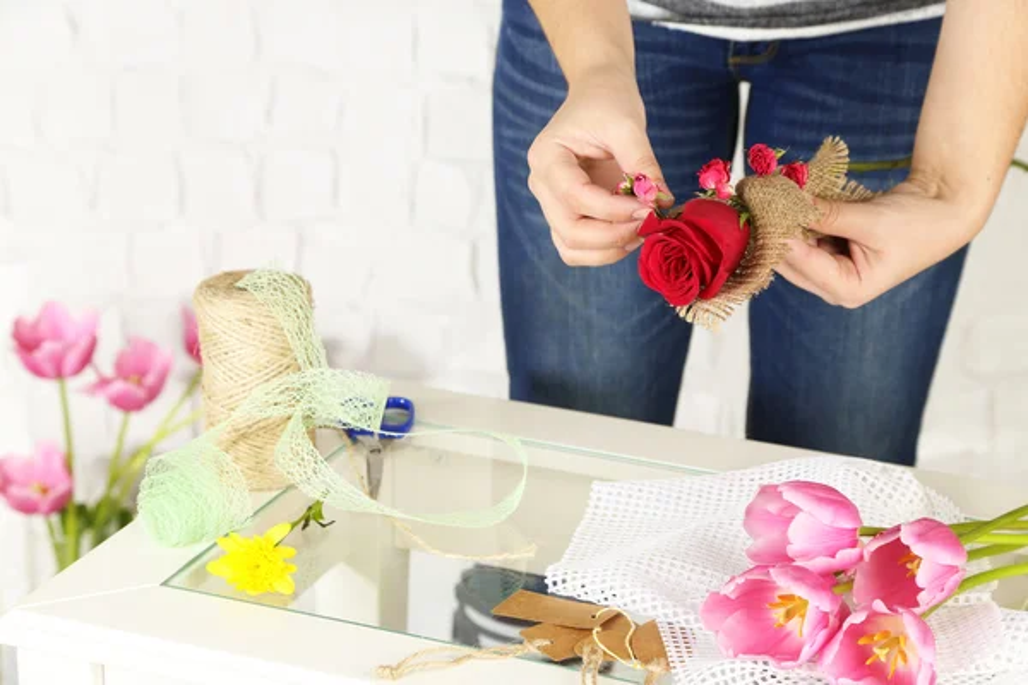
What is the longest dimension of the twine spool?
(1) 0.16 meters (2) 0.28 meters
Answer: (1) 0.16 meters
Tell which of the mint green ribbon and the burlap wrap is physically bigger.
(1) the mint green ribbon (2) the burlap wrap
Answer: (1) the mint green ribbon
Can u tell how long the flower bouquet at (735, 228) is
(1) 0.33 meters (2) 0.15 meters
Answer: (2) 0.15 meters
the burlap wrap, width
(1) 0.05 meters (2) 0.04 meters
Answer: (1) 0.05 meters
Could you tell me whether the flower bouquet at (735, 228) would fit into a gap 0.21 meters wide?
(1) Yes (2) No
Answer: (1) Yes
Would you mind estimating how wide the twine spool is?
(1) 0.01 meters (2) 0.02 meters (3) 0.07 meters (4) 0.03 meters
Answer: (3) 0.07 meters
i need the depth for the flower bouquet at (735, 228)
(1) 0.56 meters (2) 0.27 meters (3) 1.14 meters
Answer: (3) 1.14 meters
